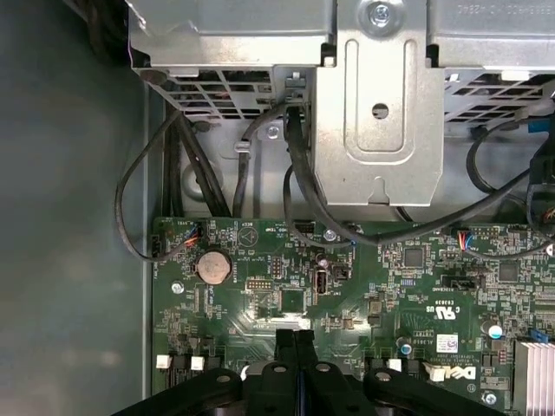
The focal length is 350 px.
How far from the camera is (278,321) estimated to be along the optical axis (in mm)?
214

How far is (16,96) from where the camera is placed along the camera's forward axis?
0.104 meters

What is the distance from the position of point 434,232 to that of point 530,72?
102mm

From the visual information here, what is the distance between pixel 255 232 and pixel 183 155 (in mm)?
72

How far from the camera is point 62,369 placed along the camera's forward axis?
0.433 feet

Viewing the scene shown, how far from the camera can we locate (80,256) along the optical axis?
14.3cm

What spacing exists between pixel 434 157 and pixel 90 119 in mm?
143

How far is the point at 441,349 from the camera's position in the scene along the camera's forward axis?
211 mm

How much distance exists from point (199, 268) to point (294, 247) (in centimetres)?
6.0

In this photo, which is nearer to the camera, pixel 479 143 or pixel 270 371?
pixel 270 371

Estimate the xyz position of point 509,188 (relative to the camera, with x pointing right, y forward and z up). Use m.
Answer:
(0.129, 0.188, 0.013)

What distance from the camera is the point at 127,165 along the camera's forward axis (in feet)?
0.609

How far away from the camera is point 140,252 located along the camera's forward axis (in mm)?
204

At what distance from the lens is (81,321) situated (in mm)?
145

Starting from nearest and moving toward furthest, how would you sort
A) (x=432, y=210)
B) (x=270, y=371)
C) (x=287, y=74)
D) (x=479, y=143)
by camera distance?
(x=270, y=371), (x=287, y=74), (x=479, y=143), (x=432, y=210)

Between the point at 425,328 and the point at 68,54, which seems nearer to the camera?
the point at 68,54

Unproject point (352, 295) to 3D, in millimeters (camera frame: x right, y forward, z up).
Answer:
(48, 212, -52)

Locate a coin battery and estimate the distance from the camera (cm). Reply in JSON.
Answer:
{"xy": [212, 267], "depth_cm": 20.9}
